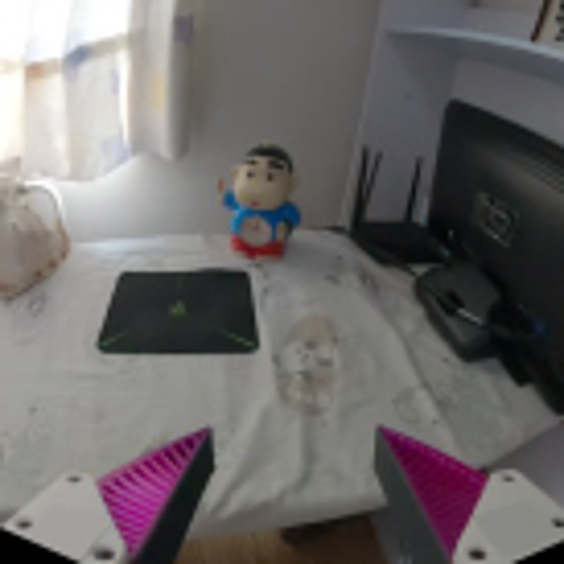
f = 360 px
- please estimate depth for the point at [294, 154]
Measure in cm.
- 96.7 cm.
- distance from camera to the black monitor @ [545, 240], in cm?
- 42.7 cm.
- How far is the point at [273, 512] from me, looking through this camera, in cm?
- 34.2 cm.
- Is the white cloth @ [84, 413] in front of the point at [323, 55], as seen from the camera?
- Yes.
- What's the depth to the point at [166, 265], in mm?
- 674 mm.
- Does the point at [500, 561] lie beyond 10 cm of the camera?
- No.
